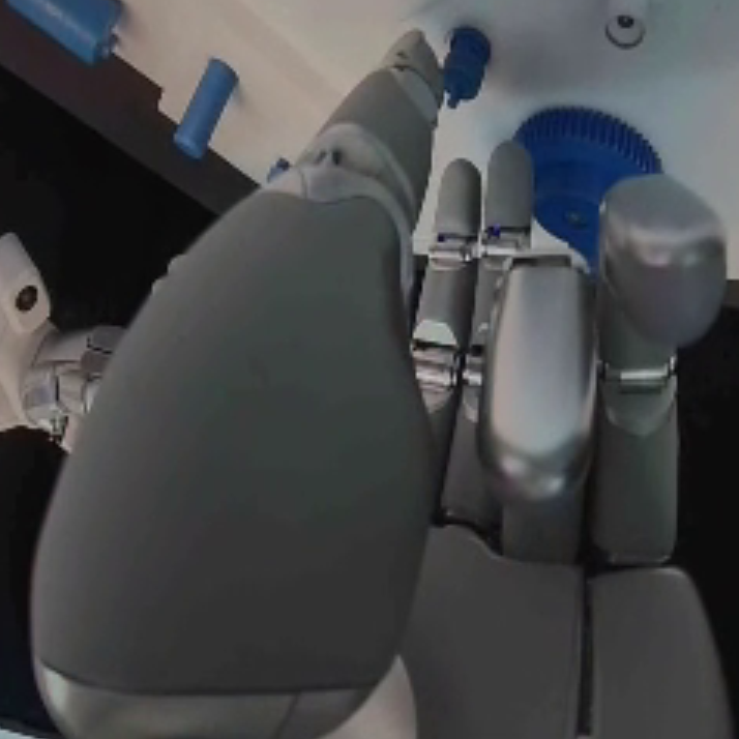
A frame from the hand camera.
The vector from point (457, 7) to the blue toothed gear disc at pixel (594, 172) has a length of 0.064 metres.
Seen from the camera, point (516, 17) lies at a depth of 0.100 metres.
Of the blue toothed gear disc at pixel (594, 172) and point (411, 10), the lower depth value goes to point (411, 10).
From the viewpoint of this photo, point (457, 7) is 0.106 metres away.
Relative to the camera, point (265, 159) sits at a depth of 0.259 metres.
